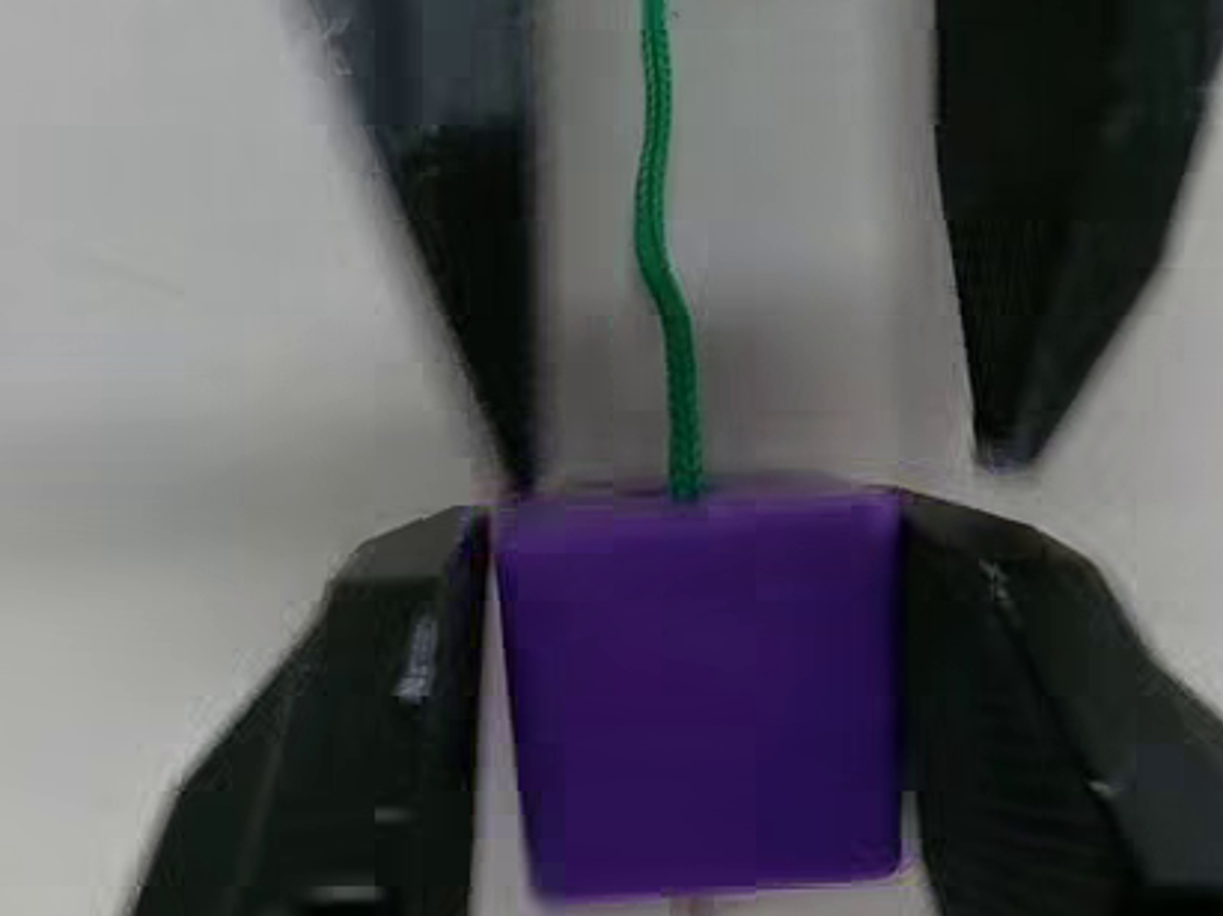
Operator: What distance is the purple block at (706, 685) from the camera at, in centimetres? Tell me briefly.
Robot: In camera coordinates, the purple block at (706, 685) has a depth of 8.5 centimetres.
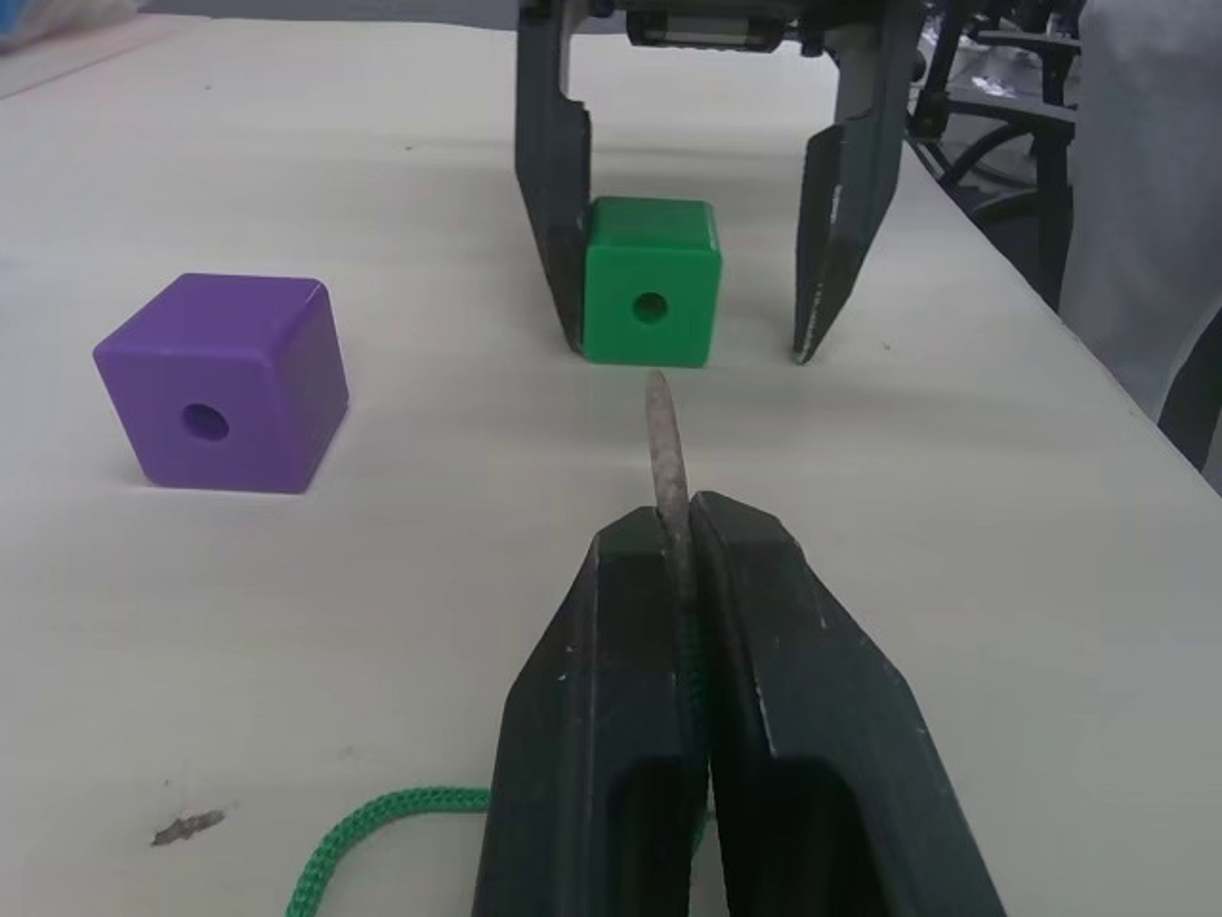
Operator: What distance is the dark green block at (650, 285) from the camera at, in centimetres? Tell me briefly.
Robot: In camera coordinates, the dark green block at (650, 285) has a depth of 16.1 centimetres.
